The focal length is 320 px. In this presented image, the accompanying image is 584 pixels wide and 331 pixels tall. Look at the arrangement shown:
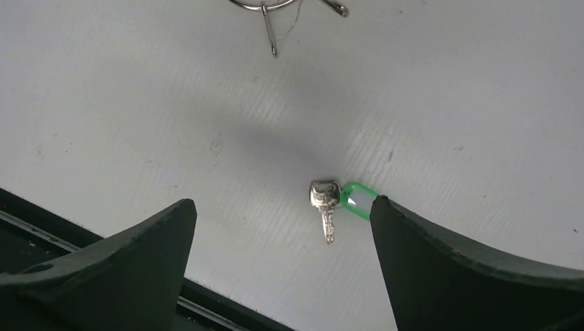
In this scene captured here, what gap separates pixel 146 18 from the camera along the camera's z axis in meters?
0.232

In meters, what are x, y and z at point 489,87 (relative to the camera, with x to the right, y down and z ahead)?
(0.141, -0.056, 0.233)

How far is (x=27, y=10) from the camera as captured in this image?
0.233m

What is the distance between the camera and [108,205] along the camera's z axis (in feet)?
0.859

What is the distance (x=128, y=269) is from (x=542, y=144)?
0.278m

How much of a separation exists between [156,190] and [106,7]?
0.141m

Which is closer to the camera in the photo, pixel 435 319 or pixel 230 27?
pixel 435 319

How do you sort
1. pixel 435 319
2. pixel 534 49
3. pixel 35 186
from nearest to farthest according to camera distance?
pixel 435 319, pixel 534 49, pixel 35 186

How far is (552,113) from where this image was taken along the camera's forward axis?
234 millimetres

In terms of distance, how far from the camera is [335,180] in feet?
0.821

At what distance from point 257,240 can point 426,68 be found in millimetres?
183

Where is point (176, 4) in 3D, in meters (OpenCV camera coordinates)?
(-0.083, -0.116, 0.229)

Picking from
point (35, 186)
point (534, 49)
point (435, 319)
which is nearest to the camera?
point (435, 319)

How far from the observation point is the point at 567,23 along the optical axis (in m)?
0.223

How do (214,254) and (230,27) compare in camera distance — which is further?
(214,254)

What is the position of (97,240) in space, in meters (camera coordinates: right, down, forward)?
(-0.166, 0.064, 0.271)

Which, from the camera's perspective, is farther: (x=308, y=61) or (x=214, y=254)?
(x=214, y=254)

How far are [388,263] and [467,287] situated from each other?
0.055 meters

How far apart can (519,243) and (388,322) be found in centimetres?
12.2

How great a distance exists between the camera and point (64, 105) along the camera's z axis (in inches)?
9.70

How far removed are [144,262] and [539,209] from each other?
27.9 cm

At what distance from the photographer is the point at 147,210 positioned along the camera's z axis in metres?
0.261

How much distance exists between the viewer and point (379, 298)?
26.8 cm
